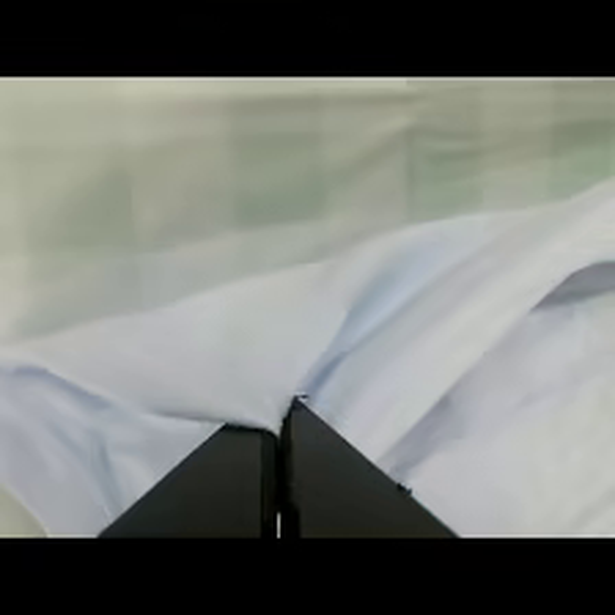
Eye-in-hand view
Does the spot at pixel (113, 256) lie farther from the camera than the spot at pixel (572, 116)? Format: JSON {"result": false}
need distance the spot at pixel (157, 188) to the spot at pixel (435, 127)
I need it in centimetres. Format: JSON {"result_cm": 12.2}
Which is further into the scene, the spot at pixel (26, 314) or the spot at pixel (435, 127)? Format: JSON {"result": "spot at pixel (435, 127)"}
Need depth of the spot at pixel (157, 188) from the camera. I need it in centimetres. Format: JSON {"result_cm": 24.3}
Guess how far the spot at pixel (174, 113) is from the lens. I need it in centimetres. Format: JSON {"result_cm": 24.0}
